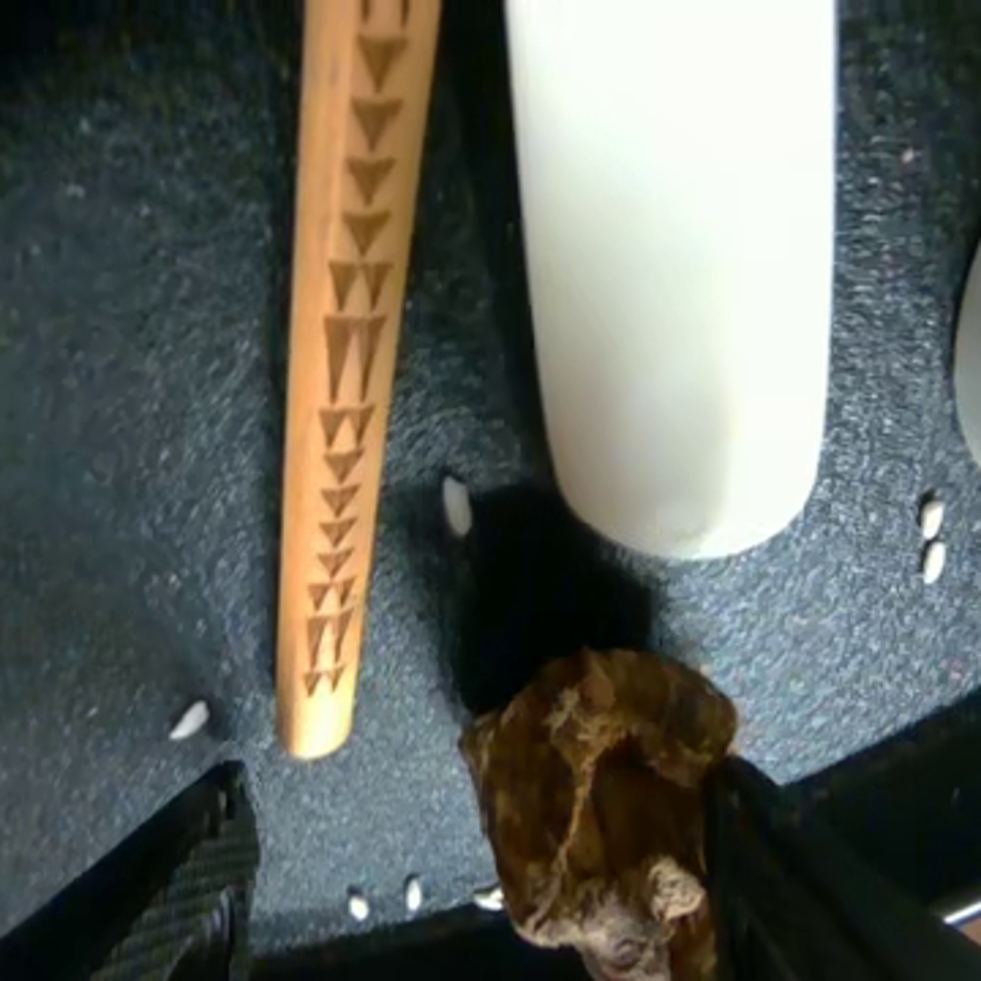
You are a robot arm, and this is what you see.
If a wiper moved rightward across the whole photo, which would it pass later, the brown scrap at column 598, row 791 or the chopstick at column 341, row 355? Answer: The brown scrap
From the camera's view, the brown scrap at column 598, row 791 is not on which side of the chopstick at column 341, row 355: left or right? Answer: Left
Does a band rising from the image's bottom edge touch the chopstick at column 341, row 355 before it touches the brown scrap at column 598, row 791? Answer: No
